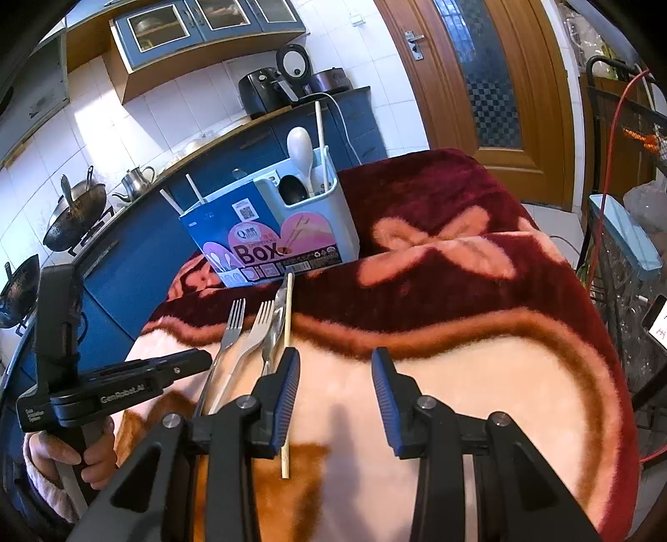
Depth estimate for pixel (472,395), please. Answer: 0.124 m
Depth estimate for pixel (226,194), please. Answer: 0.218 m
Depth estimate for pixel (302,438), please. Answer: 0.143 m
